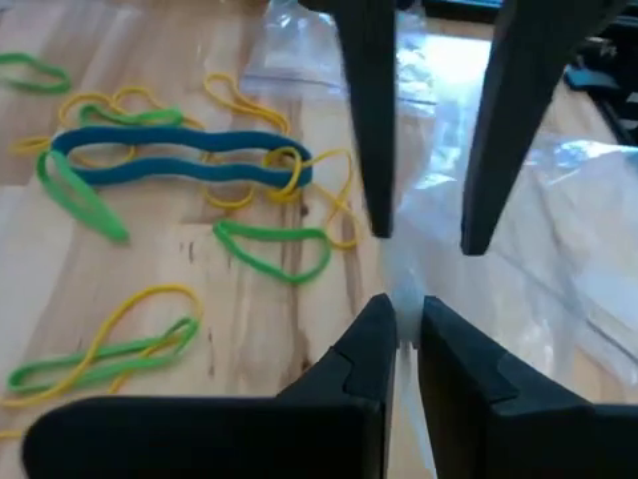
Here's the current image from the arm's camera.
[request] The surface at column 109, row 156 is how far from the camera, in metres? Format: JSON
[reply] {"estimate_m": 0.300}
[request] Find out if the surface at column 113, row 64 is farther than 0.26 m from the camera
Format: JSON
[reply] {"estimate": true}
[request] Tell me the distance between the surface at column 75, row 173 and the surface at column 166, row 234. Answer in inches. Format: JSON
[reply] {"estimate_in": 2.6}
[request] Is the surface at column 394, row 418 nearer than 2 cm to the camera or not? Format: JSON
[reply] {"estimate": false}
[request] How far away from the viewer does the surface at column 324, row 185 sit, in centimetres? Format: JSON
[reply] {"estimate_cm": 30.1}
